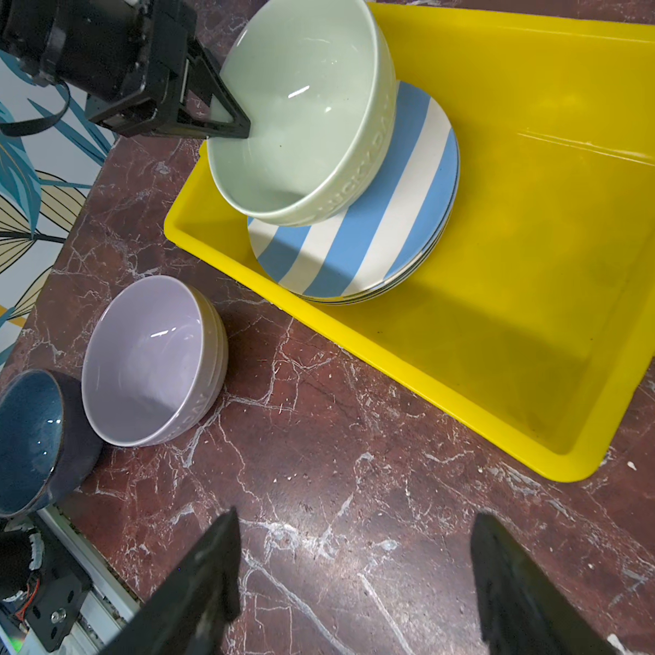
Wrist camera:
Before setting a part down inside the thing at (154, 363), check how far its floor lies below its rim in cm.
Around 6.6 cm
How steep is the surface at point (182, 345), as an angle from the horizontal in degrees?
Around 3 deg
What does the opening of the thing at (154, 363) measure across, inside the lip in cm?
Around 14.5 cm
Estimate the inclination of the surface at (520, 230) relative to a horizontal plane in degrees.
Around 1 deg
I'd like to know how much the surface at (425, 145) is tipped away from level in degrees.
Around 10 deg
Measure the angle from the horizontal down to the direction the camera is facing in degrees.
Around 60 deg
